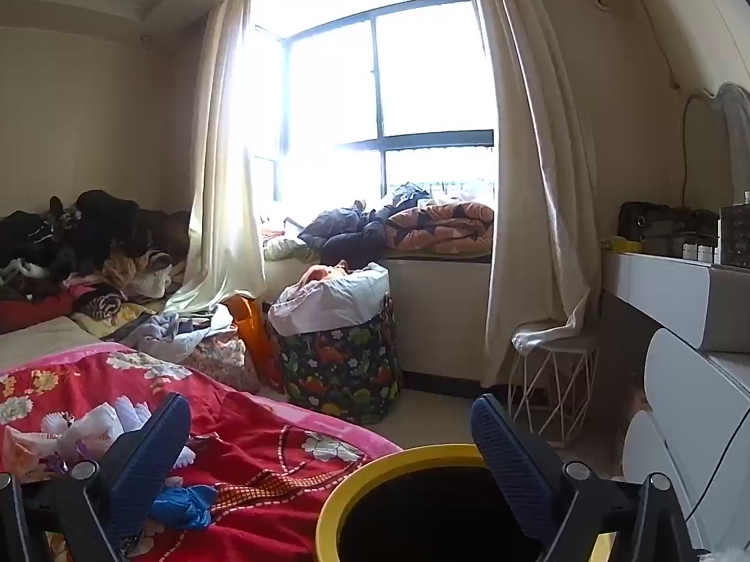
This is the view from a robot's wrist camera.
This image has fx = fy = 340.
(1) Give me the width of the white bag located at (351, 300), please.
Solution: Approx. 0.18 meters.
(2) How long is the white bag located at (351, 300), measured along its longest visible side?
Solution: Approx. 0.50 meters.
